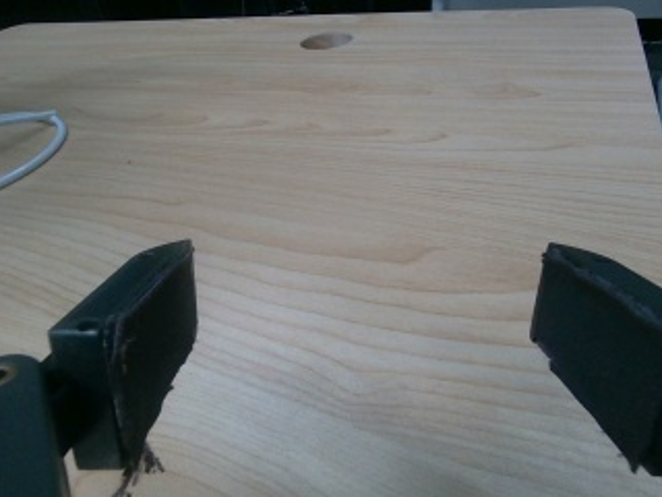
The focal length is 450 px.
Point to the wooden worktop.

(x=379, y=156)

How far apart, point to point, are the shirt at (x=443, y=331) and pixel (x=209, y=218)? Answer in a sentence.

This photo doesn't show any shirt.

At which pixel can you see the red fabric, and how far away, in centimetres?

I can't find the red fabric in this picture.

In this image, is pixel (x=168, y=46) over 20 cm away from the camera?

Yes

